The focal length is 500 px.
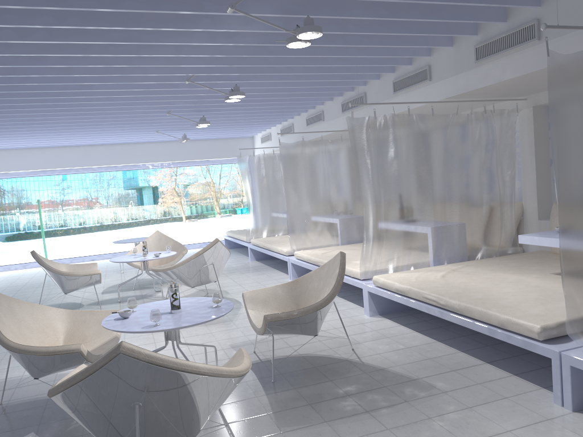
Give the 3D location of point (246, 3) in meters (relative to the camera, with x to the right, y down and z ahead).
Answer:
(-0.30, -1.45, 3.40)

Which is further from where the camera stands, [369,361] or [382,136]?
[382,136]

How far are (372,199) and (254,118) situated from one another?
4.64 metres

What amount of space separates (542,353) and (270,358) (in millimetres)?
1870

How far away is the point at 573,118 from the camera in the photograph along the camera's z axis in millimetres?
2589

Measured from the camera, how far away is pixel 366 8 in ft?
12.1

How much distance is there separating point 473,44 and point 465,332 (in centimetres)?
252

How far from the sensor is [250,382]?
3359 millimetres

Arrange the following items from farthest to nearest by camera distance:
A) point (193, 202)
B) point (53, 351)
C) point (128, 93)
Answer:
point (193, 202), point (128, 93), point (53, 351)

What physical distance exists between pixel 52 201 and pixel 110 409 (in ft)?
36.8

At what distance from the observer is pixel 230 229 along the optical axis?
13445mm

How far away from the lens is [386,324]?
4.41 meters

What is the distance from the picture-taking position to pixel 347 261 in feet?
18.1

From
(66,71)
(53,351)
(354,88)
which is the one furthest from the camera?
(354,88)

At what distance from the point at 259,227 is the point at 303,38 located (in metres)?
5.82

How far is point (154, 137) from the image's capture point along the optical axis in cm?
1030

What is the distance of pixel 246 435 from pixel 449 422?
3.45 ft

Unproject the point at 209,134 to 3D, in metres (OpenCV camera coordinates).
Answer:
(-1.73, -1.78, 10.68)

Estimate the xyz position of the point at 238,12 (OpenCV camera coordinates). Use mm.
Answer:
(-356, -1378, 3381)

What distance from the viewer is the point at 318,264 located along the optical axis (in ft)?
19.2

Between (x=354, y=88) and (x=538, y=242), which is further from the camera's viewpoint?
(x=354, y=88)

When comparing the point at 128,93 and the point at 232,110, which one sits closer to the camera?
the point at 128,93

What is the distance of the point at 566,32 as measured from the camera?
3.59 metres
